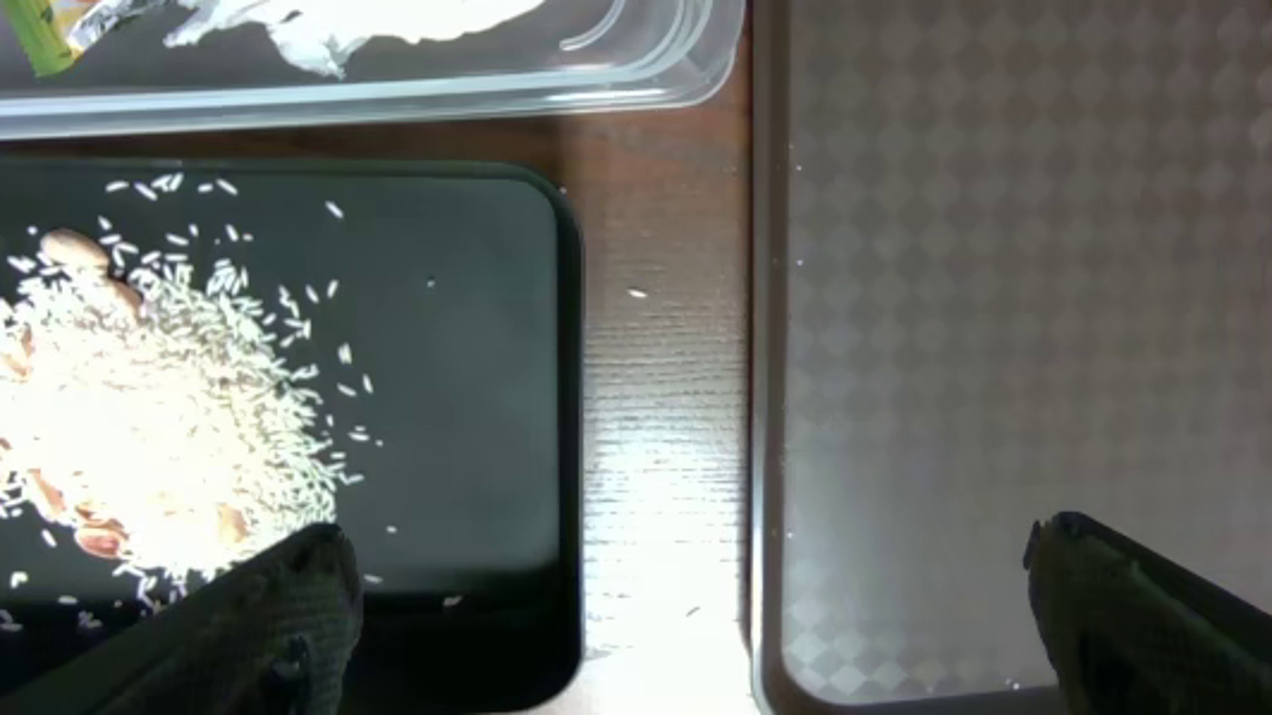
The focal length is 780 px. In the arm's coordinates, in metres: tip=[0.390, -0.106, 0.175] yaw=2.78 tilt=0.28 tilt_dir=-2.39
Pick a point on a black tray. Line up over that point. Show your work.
Black tray: at (450, 252)
Where the gripper would land: (619, 275)
Error right in the picture ~ -0.056 m
Error up in the picture ~ 0.010 m
Picture right, in the arm's axes = (cos(yaw), sin(yaw)) = (cos(2.78), sin(2.78)) = (-0.935, 0.354)
Picture up, in the arm's axes = (-sin(yaw), cos(yaw)) = (-0.354, -0.935)
Move = error right * picture right + error up * picture up = -0.056 * (-0.935, 0.354) + 0.010 * (-0.354, -0.935) = (0.049, -0.029) m
Target = tip + move = (0.390, -0.106) + (0.049, -0.029) = (0.439, -0.135) m
Length of the move = sqrt(0.049**2 + (-0.029)**2) = 0.057 m
Already lined up (within 0.02 m)? 0.057 >= 0.02, so no
